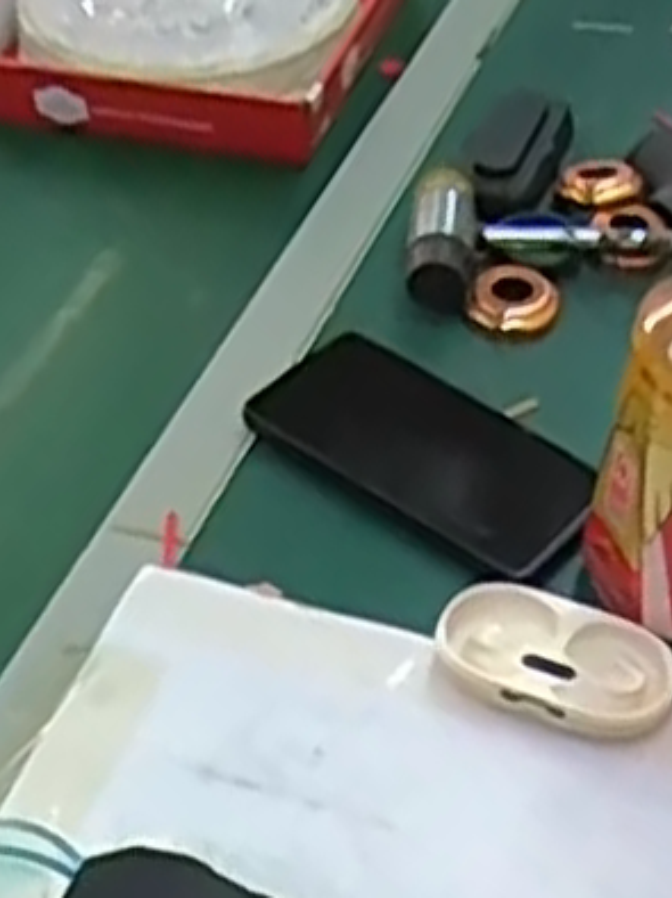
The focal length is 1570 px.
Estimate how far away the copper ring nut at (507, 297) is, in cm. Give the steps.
Opposite edges: (466, 301), (560, 301)
True size ≈ 4.8 cm
Apparent size = 560 - 466 = 94 px
Distance = focal length · true size / apparent size = 1570 · 4.8 / 94 = 80.2 cm
